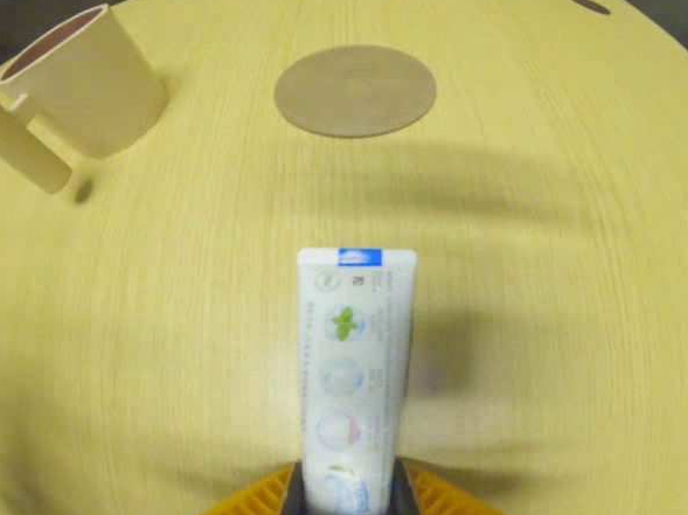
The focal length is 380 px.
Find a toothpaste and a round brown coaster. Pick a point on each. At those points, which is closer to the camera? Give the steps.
Toothpaste: at (349, 388), depth ≈ 10.8 cm
Round brown coaster: at (354, 91), depth ≈ 18.1 cm
Compare the depths: 10.8 < 18.1
Closer: toothpaste
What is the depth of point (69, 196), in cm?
18.1
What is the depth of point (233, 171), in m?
0.17
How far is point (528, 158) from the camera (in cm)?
16.8
